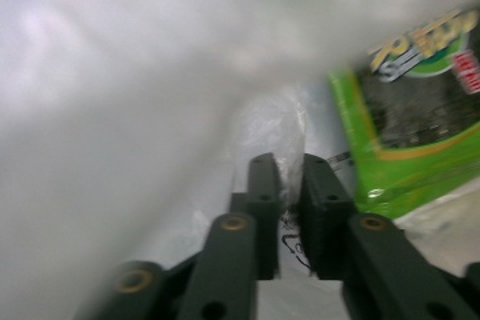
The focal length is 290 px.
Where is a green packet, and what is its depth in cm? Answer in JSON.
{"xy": [440, 103], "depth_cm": 12.4}
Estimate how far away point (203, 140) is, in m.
0.136
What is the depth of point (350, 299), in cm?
6.8
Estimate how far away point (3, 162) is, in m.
0.126
